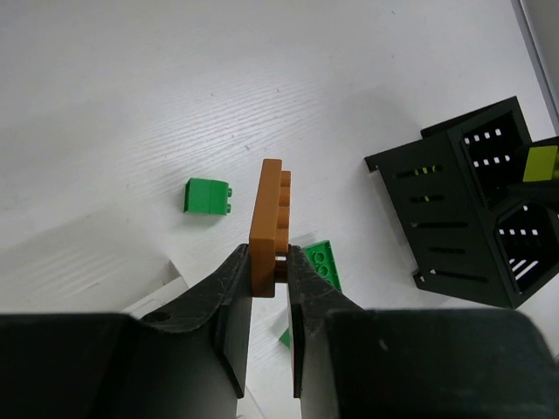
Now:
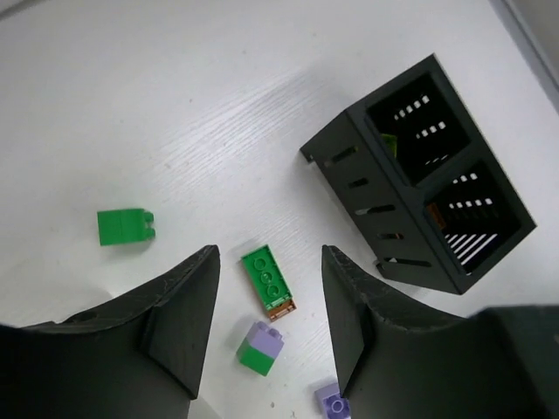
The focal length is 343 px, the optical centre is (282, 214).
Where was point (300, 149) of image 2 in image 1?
[365, 158]
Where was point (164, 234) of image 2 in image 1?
[234, 212]
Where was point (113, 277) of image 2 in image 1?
[179, 246]
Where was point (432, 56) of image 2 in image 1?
[515, 97]
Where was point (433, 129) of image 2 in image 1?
[497, 160]
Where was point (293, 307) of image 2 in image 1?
hidden
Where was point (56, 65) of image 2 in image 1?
[159, 27]
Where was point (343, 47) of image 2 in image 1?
[413, 73]
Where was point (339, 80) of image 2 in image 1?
[405, 102]
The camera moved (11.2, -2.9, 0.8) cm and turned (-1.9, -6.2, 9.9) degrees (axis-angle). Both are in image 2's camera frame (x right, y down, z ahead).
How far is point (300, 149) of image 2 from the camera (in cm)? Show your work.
In image 1: (365, 158)
Lens distortion: small
Without the rotation = (365, 158) rotated by (1.9, 6.2, -9.9) degrees = (394, 127)
Disparity in x = 394 - 300 = 94 px
Pixels from centre = 394 - 282 = 112 px
Depth = (focal length * move right - pixels from centre * move ahead) / disparity = (343 * 11.2 - 112 * 0.8) / 94 = (3841.6 - 89.6) / 94 = 3752 / 94 = 39.9 cm
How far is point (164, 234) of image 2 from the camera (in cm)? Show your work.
In image 1: (234, 212)
Lens distortion: small
Without the rotation = (234, 212) rotated by (1.9, 6.2, -9.9) degrees = (271, 206)
Disparity in x = 271 - 164 = 107 px
Pixels from centre = 271 - 282 = -11 px
Depth = (focal length * move right - pixels from centre * move ahead) / disparity = (343 * 11.2 - (-11) * 0.8) / 107 = (3841.6 - (-8.8)) / 107 = 3850.4 / 107 = 36.0 cm
